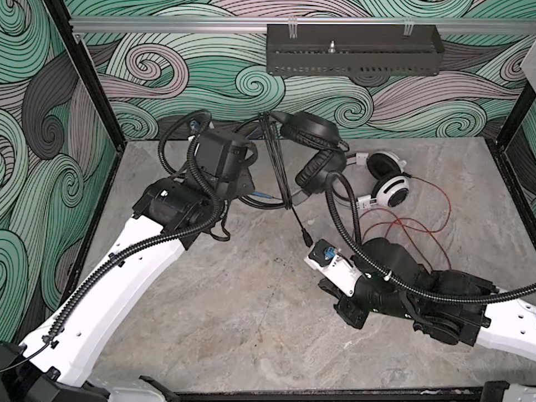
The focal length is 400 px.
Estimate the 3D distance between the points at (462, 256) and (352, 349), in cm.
36.8
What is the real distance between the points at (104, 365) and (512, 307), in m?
0.77
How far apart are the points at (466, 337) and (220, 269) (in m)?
0.61
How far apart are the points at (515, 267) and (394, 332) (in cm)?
35.8
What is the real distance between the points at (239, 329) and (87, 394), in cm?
47.9
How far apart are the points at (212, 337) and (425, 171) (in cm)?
74.0
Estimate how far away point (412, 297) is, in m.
0.52
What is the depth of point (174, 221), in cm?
47.0
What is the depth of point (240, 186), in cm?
66.3
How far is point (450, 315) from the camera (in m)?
0.49
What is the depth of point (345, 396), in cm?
81.4
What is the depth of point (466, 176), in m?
1.17
